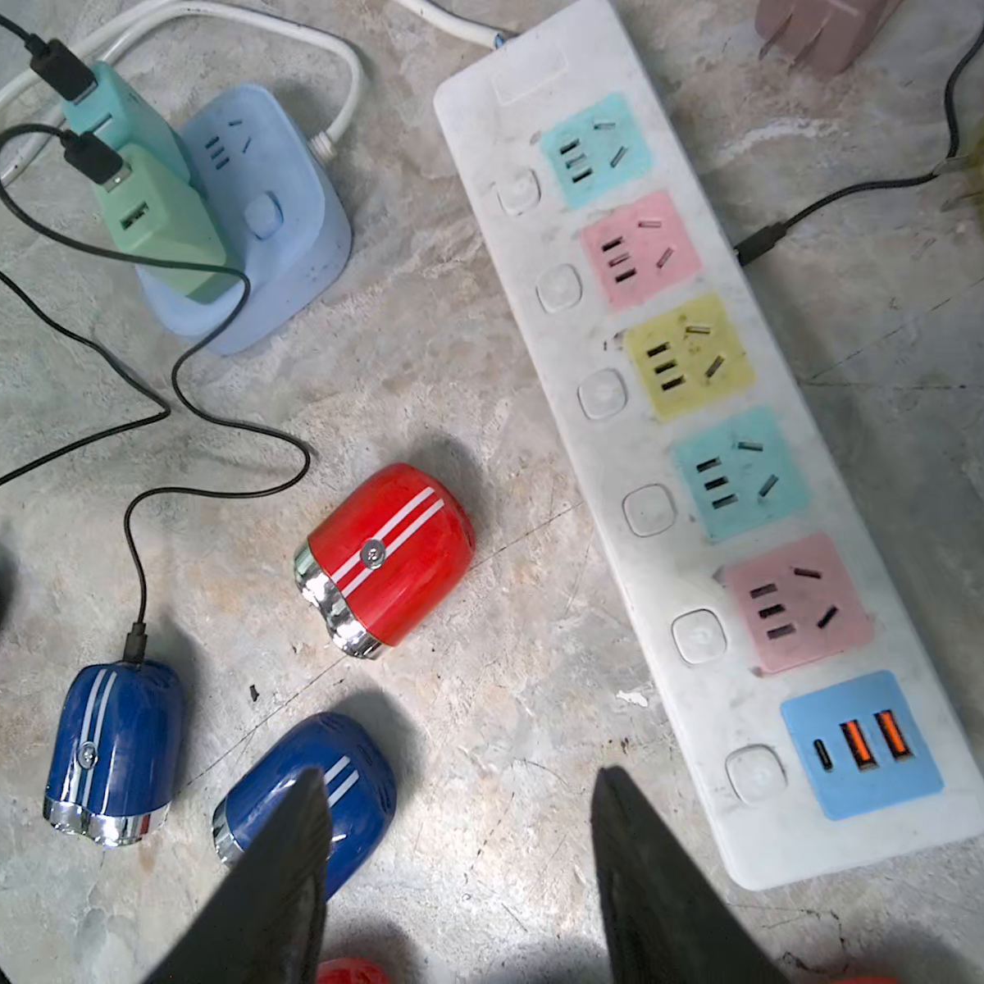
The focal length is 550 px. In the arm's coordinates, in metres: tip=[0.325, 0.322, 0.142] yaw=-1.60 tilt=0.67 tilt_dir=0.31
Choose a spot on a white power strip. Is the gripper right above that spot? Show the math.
White power strip: pixel (822, 743)
Where the gripper would land: (536, 679)
Error right in the picture ≈ 0.091 m
Error up in the picture ≈ -0.009 m
Picture right, in the arm's axes = (cos(yaw), sin(yaw)) = (cos(-1.60), sin(-1.60)) = (-0.029, -1.000)
Picture up, in the arm's axes = (-sin(yaw), cos(yaw)) = (1.000, -0.029)
Move = error right × picture right + error up × picture up = 0.091 × (-0.029, -1.000) + (-0.009) × (1.000, -0.029) = (-0.012, -0.091) m
Goal = tip + move = (0.325, 0.322) + (-0.012, -0.091) = (0.313, 0.231) m
Distance to move = √((-0.012)² + (-0.091)²) = 0.092 m
Lined up (within 0.02 m)? 0.092 ≥ 0.02, so no
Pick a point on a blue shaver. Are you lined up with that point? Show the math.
Blue shaver: pixel (122, 715)
Where the gripper would land: (536, 679)
Error right in the picture ≈ -0.180 m
Error up in the picture ≈ -0.019 m
Picture right, in the arm's axes = (cos(yaw), sin(yaw)) = (cos(-1.60), sin(-1.60)) = (-0.029, -1.000)
Picture up, in the arm's axes = (-sin(yaw), cos(yaw)) = (1.000, -0.029)
Move = error right × picture right + error up × picture up = -0.180 × (-0.029, -1.000) + (-0.019) × (1.000, -0.029) = (-0.014, 0.181) m
Goal = tip + move = (0.325, 0.322) + (-0.014, 0.181) = (0.311, 0.503) m
Distance to move = √((-0.014)² + 0.181²) = 0.182 m
Lined up (within 0.02 m)? 0.182 ≥ 0.02, so no
